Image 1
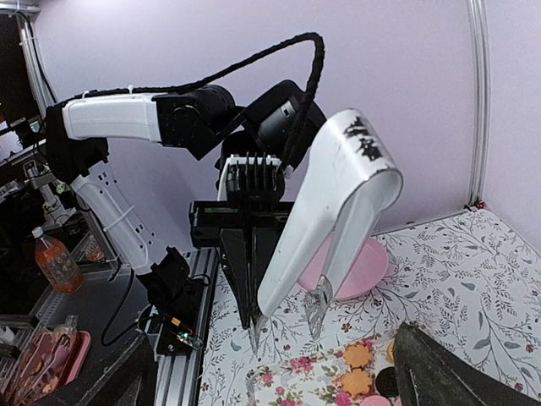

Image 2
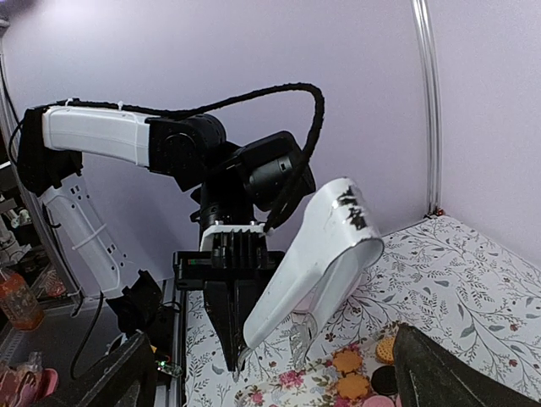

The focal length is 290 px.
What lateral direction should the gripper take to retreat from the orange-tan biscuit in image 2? Left
